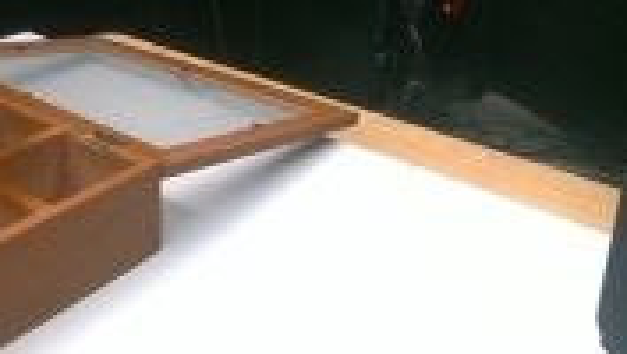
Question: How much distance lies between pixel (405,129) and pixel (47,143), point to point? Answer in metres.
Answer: Estimated: 0.269 metres.

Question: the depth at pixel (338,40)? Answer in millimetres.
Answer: 1791 millimetres or so.

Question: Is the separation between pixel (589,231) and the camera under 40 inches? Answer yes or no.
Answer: Yes

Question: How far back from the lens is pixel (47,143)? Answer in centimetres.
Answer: Maybe 38.4 centimetres.

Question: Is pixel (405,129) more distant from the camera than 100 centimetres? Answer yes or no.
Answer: No

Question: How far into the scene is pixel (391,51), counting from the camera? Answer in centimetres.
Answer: It's 212.1 centimetres away.

